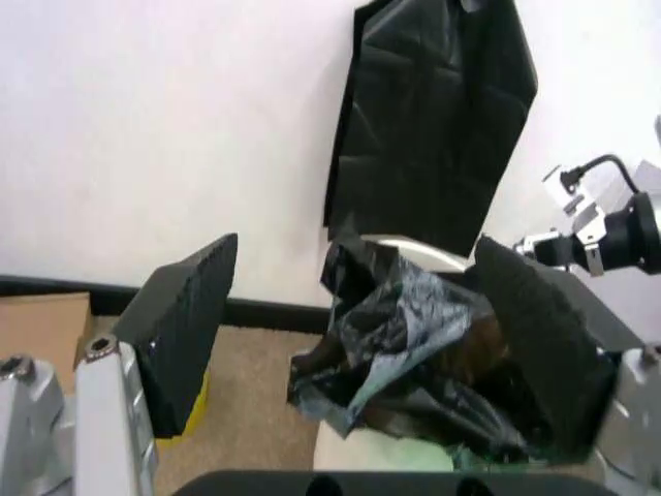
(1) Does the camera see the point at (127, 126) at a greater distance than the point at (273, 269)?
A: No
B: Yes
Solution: A
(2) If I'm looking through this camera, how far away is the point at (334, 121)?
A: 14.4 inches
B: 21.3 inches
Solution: B
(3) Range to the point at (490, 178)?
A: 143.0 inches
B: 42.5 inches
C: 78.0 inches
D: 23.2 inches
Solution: D
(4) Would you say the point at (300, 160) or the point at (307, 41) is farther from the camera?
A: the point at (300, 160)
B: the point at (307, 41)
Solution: A
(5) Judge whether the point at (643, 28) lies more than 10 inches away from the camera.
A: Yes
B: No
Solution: A
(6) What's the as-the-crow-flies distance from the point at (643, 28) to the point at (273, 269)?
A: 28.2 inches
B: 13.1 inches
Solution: A
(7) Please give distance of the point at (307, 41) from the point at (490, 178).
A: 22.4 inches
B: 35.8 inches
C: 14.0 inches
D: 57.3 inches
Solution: C
